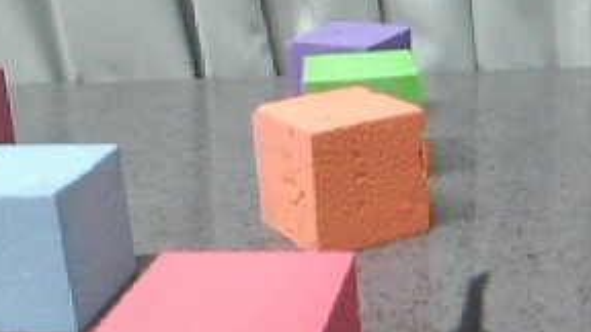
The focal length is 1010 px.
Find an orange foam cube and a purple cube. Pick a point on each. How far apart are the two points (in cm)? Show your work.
Orange foam cube: at (343, 152), depth ≈ 44.5 cm
Purple cube: at (343, 35), depth ≈ 64.1 cm
Difference across the image ≈ 7.5 cm
Depth difference = 64.1 - 44.5 = 19.6 cm
Straight-line distance = sqrt(difference across the image^2 + depth difference^2) = sqrt(7.5^2 + 19.6^2) = 21.0 cm
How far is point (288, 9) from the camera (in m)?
0.795
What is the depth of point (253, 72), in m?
0.800
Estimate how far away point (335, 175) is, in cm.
44.6
